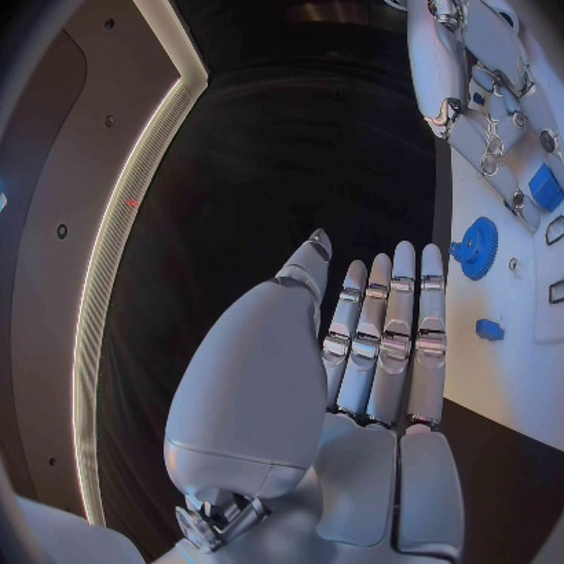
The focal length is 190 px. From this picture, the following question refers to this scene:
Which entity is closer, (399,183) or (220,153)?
(399,183)

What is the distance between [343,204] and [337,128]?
11.93 inches

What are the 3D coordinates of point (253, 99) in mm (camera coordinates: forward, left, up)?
(870, 173, 816)

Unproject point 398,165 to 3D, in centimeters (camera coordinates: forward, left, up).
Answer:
(55.6, -41.1, 35.0)

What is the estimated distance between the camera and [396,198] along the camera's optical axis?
1.764ft

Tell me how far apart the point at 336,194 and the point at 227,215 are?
1.409ft

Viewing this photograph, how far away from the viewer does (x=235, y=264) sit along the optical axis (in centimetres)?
68.7

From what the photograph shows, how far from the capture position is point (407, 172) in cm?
54.0

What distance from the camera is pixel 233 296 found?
0.67m

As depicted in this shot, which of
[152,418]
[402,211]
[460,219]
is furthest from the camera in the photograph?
[152,418]

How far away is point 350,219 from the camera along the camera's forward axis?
1.894ft

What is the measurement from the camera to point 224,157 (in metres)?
0.83

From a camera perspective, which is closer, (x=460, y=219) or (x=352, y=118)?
(x=460, y=219)

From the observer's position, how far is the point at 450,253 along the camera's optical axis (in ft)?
0.69

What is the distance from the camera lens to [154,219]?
933mm

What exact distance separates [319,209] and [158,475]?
121.6cm

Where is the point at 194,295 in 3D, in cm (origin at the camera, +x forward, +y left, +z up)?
(72.9, 35.9, -3.8)

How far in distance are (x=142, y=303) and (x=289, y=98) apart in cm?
111.3

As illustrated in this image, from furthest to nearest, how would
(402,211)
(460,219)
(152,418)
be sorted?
1. (152,418)
2. (402,211)
3. (460,219)

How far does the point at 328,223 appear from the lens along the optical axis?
1.964 ft

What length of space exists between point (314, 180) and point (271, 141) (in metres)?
0.28

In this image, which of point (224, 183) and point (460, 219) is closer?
point (460, 219)

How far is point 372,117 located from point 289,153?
37.5 centimetres
